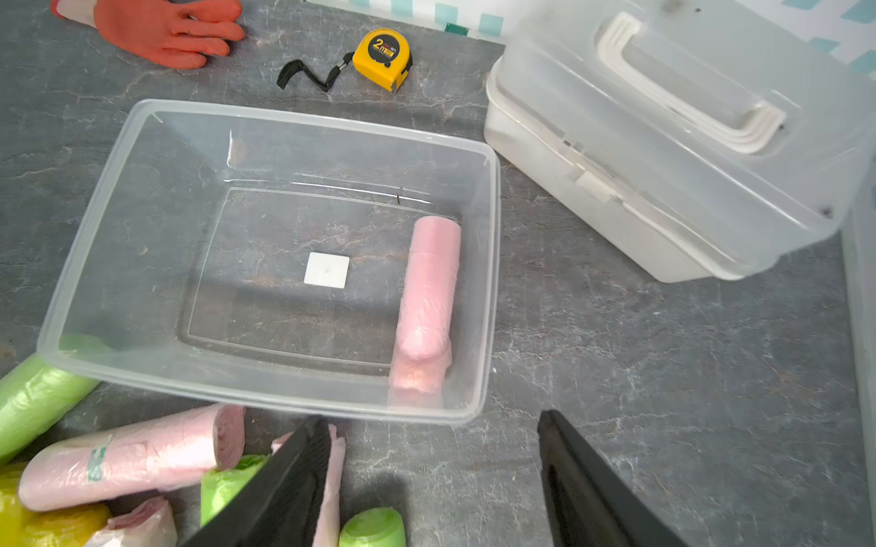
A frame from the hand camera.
* **the pink roll at pixel [159, 454] lateral position vs fingertips (cm; count right as positive):** -20
* **wrist-cam fingertip alignment to the storage box at pixel [229, 190] (cm; count right and up as positive):** (-22, 1)
* **gripper-frame vertical shift to the handle (cm; positive means up):** 7
